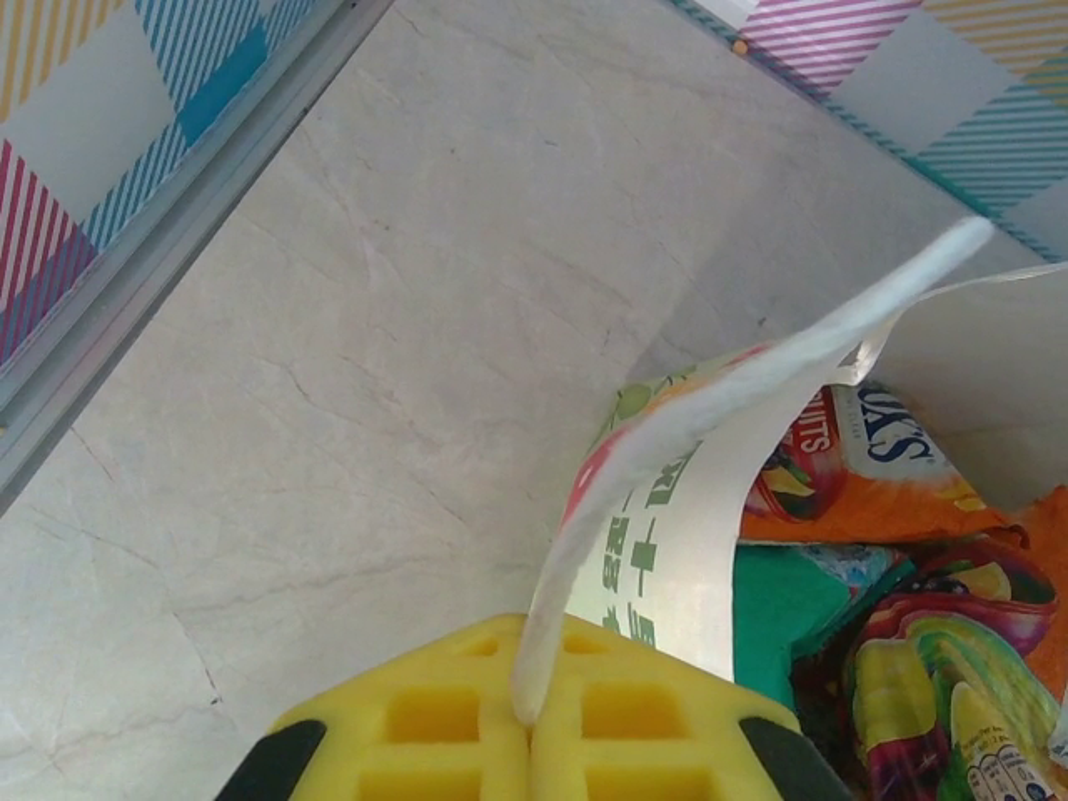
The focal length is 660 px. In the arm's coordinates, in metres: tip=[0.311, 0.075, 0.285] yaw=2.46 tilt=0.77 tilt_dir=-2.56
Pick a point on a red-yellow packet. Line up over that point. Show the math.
Red-yellow packet: at (855, 474)
Going straight down, the gripper lands at: (386, 606)
Gap right in the picture: about 0.148 m
Gap up in the picture: about 0.045 m
Picture right, in the arm's axes = (cos(yaw), sin(yaw)) = (cos(2.46), sin(2.46)) = (-0.777, 0.630)
Picture up, in the arm's axes = (-sin(yaw), cos(yaw)) = (-0.630, -0.777)
Move = gap right * picture right + gap up * picture up = 0.148 * (-0.777, 0.630) + 0.045 * (-0.630, -0.777) = (-0.143, 0.058) m
Goal = tip + move = (0.311, 0.075) + (-0.143, 0.058) = (0.168, 0.133) m
Length of the move = sqrt((-0.143)^2 + 0.058^2) = 0.154 m
Already lined up (within 0.02 m)? 0.154 >= 0.02, so no
